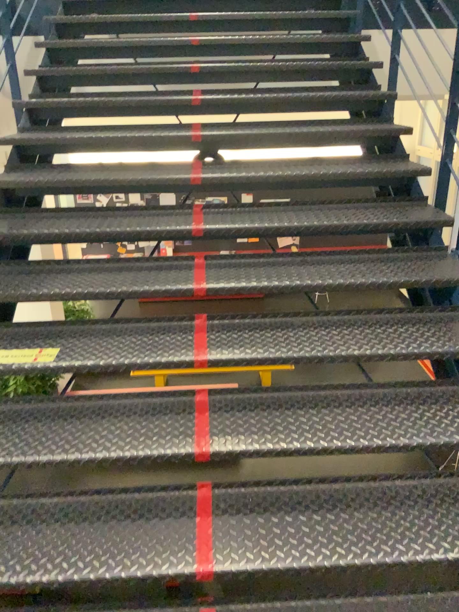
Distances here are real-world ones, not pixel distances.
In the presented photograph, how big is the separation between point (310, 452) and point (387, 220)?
1223 millimetres

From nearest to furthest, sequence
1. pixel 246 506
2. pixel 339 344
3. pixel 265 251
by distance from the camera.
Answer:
pixel 246 506 → pixel 339 344 → pixel 265 251

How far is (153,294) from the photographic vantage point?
2.16m

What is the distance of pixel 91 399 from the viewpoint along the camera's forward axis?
188 cm

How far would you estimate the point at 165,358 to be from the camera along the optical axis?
1.85 meters

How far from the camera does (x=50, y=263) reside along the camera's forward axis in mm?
2242

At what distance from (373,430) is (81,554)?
0.98 metres

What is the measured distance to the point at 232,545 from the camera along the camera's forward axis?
4.84 feet

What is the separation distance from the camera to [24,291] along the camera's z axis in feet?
7.23

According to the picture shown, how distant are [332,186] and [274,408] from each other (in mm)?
1265

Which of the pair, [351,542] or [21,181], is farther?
[21,181]

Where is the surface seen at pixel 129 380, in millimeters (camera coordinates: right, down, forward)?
(-366, 298, 1876)

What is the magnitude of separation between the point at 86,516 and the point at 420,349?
1292 mm

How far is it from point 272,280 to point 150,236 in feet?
1.95

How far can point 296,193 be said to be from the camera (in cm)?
254

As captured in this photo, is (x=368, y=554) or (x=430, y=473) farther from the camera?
(x=430, y=473)

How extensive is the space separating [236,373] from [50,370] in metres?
0.68

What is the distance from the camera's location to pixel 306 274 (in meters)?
2.14

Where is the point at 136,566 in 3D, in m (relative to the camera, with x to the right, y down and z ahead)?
(-0.26, 0.75, 1.44)

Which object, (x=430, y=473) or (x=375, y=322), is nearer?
(x=430, y=473)

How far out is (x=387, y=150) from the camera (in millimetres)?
2746

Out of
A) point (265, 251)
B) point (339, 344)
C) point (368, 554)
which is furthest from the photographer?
point (265, 251)

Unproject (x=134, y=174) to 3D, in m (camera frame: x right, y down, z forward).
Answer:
(-0.48, -0.63, 2.59)
